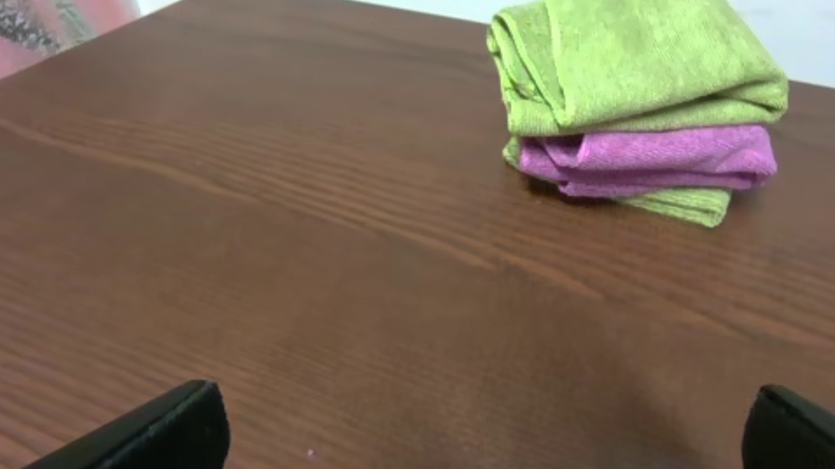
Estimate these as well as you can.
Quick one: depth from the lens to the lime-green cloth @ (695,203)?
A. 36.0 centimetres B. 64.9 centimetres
A
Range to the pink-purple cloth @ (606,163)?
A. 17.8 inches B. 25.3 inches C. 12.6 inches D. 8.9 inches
C
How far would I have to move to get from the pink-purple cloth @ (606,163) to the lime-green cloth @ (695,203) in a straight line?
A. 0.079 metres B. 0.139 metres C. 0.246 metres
A
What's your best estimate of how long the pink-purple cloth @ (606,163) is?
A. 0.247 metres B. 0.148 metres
B
